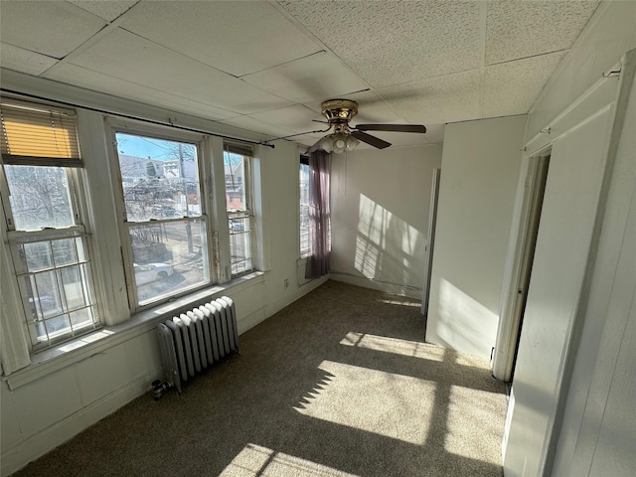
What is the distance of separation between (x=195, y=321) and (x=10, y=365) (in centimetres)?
104

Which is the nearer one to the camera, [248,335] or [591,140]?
[591,140]

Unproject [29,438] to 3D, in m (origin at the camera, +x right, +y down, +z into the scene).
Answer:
(-1.77, 1.22, 1.59)

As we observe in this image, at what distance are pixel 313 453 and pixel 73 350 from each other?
1.73 m

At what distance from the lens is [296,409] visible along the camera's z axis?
2.02 meters

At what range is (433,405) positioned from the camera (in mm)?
2055

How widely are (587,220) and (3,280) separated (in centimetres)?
268

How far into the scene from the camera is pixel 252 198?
321cm

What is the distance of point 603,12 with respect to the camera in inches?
33.9

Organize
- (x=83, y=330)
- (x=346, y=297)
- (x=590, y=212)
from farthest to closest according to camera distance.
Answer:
(x=346, y=297)
(x=83, y=330)
(x=590, y=212)

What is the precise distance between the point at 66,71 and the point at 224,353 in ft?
7.79

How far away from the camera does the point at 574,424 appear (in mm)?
764

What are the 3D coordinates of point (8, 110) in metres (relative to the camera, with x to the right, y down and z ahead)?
(-1.77, -0.73, 1.49)

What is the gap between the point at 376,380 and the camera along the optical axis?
235 centimetres

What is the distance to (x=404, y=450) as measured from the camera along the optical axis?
5.57 ft

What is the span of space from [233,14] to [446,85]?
1.26 metres

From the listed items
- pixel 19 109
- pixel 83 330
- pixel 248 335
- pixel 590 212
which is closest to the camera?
pixel 590 212

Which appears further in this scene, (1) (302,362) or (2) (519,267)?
(1) (302,362)

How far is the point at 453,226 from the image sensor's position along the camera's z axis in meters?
2.56

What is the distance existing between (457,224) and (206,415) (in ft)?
8.91

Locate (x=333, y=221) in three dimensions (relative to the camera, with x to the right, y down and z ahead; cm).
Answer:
(28, -32, 471)

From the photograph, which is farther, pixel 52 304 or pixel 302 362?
pixel 302 362

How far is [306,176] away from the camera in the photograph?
13.7ft
